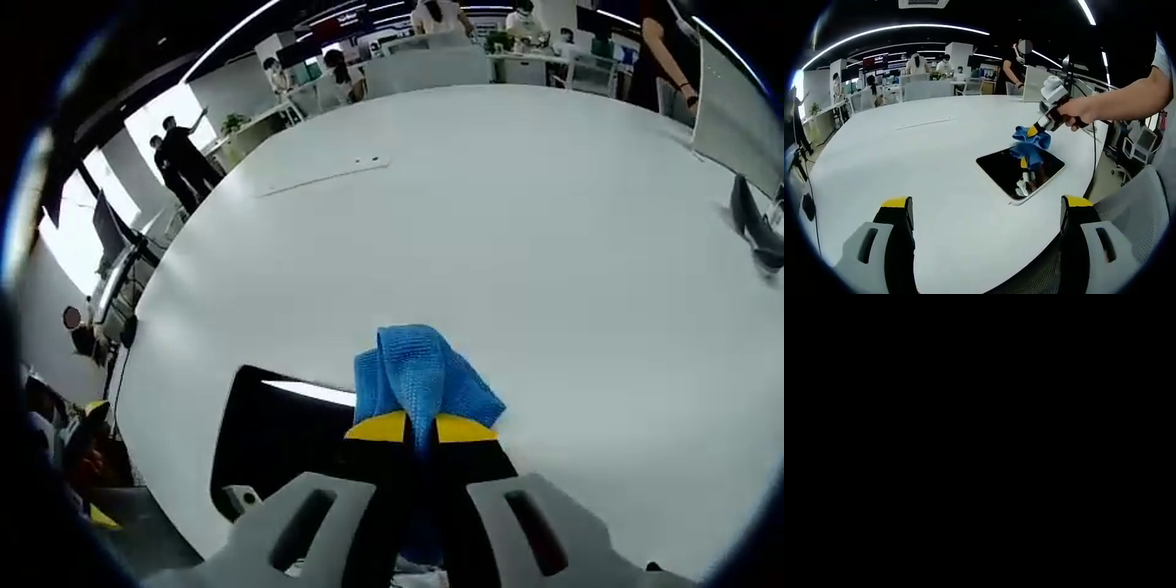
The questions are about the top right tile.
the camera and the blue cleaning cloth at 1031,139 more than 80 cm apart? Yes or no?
no
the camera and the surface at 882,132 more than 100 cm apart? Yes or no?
no
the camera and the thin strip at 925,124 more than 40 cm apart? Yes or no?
yes
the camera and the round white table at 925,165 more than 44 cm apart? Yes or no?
no
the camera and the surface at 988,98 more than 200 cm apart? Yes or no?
no
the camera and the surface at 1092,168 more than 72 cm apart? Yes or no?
no
